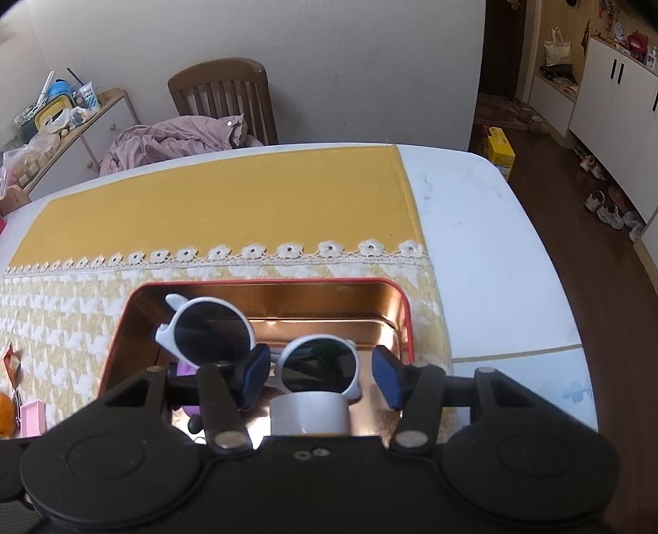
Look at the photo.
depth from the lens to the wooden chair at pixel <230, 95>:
85.2 cm
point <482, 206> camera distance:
28.7 cm
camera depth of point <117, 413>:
5.6 cm
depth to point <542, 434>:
4.9 cm
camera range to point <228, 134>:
70.1 cm
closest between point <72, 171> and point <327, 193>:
Point <327, 193>
